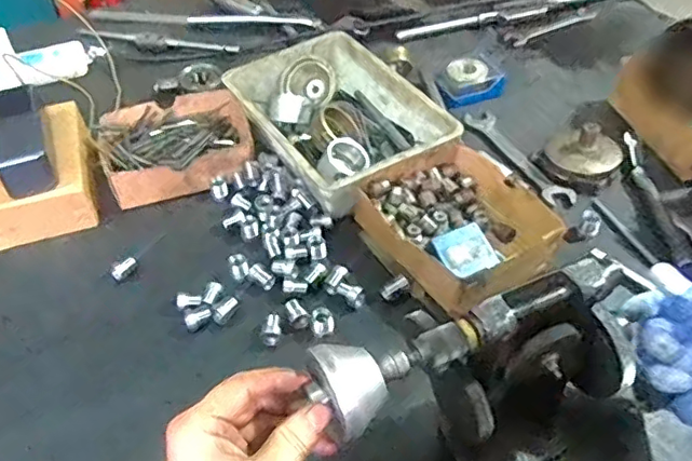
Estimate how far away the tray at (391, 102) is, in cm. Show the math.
Endpoints: (247, 63), (350, 212)
True span: about 21.0 cm
Span in pixels = sqrt((350 - 247)^2 + (212 - 63)^2) = 181 px
Focal length: about 600 px
Distance = focal length * true span / span in pixels = 600 * 21.0 / 181 = 69.6 cm
